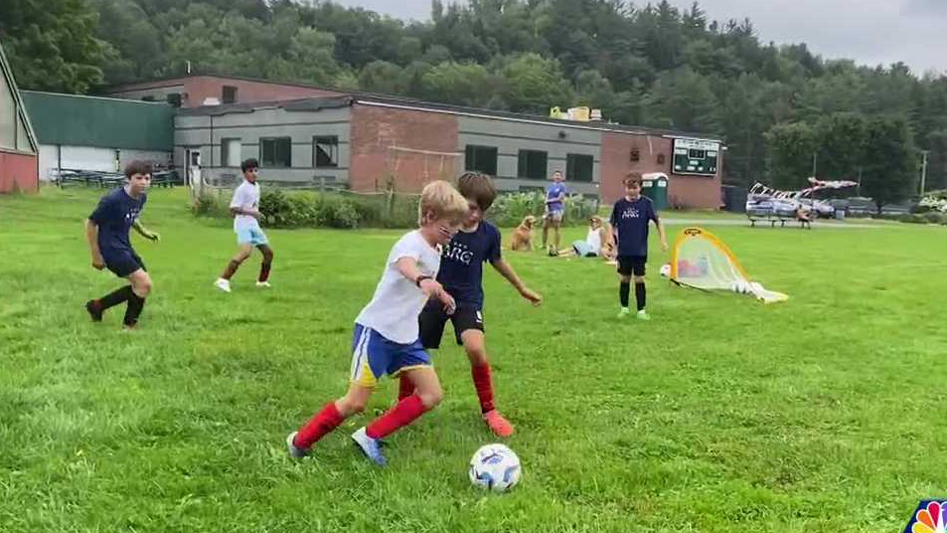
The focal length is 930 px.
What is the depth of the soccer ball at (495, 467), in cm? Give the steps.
Opposite edges: (468, 469), (522, 469)
True size ~ 27.3 cm
Size in pixels = 522 - 468 = 54 px
Depth = focal length * true size / size in pixels = 930 * 27.3 / 54 = 470.2 cm
